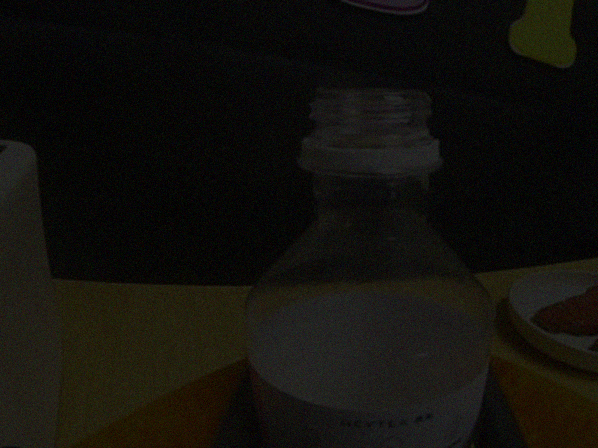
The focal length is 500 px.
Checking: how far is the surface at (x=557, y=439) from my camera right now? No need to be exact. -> about 93 mm
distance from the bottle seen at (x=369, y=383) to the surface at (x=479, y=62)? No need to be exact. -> about 609 mm
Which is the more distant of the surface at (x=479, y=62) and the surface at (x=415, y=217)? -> the surface at (x=479, y=62)
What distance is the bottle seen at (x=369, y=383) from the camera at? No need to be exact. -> about 102 mm
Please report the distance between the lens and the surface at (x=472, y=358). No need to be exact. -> about 107 mm
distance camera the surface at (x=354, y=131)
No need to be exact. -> about 104 mm
